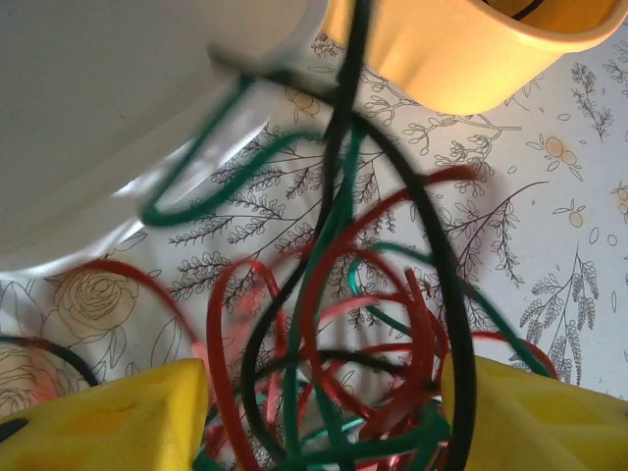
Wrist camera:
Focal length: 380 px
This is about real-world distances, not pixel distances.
The distance from pixel (x=375, y=226) to pixel (x=132, y=92) is 4.6 in.
The distance from pixel (x=591, y=240) to pixel (x=571, y=317) is 1.8 in.
The distance from pixel (x=404, y=104) to pixel (x=551, y=139) is 3.5 in.
The distance from the camera to pixel (x=551, y=139) comes out to 8.3 in.
Pixel (x=97, y=168) has a depth from the camera of 5.8 in.
Pixel (x=591, y=240) lies at roughly 7.6 in from the camera.
In this image, the depth of pixel (x=404, y=104) is roughly 7.6 in.
Pixel (x=375, y=226) sits 6.7 in from the camera.
